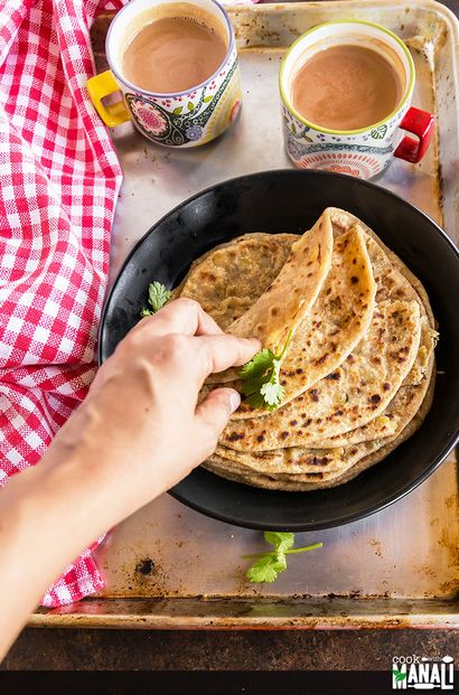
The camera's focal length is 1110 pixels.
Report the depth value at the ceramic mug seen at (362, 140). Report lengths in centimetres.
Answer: Estimated at 72 centimetres.
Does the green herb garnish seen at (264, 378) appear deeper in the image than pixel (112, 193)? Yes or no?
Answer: No.
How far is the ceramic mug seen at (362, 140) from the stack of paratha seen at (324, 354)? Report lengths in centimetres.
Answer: Somewhere around 14 centimetres.
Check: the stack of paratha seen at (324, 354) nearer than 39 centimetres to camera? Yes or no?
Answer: No.
